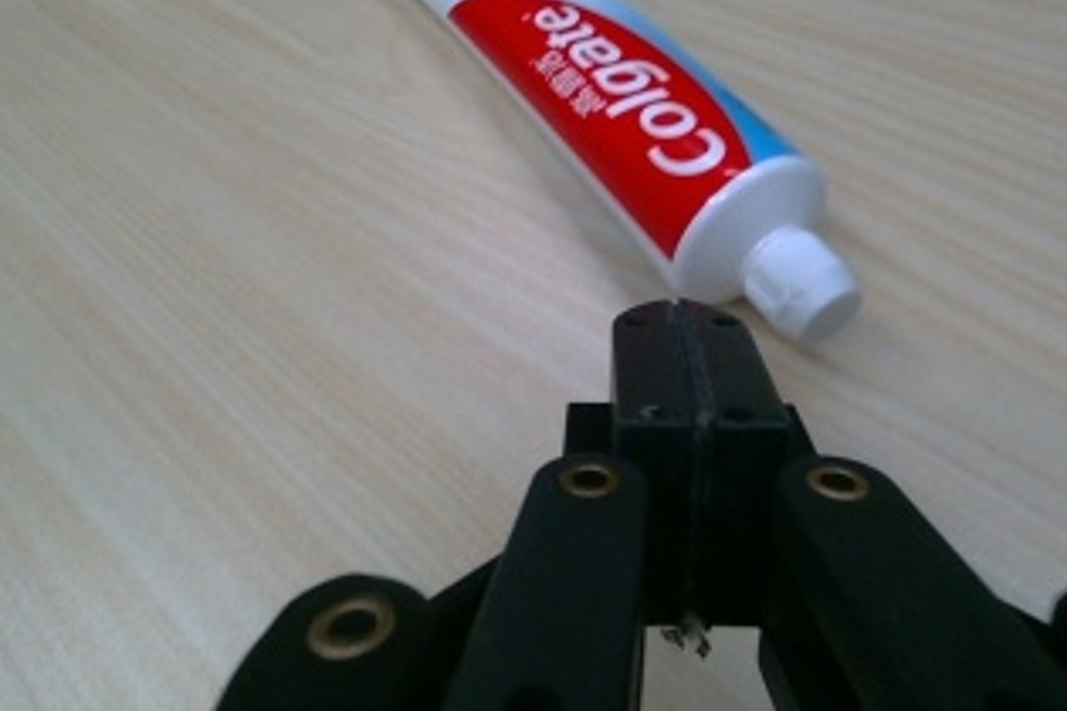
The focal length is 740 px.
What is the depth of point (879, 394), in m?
0.152
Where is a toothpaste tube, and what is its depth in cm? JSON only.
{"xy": [702, 177], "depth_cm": 14.0}
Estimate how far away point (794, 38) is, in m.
0.214
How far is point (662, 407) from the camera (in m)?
0.079
